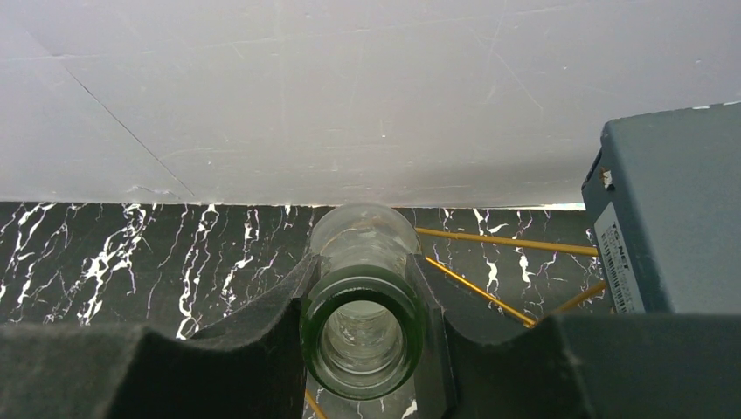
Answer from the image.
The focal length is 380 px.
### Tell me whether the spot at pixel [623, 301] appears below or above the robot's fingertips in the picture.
below

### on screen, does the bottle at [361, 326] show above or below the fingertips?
below

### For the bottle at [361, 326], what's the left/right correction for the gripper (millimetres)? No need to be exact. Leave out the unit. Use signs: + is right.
+4

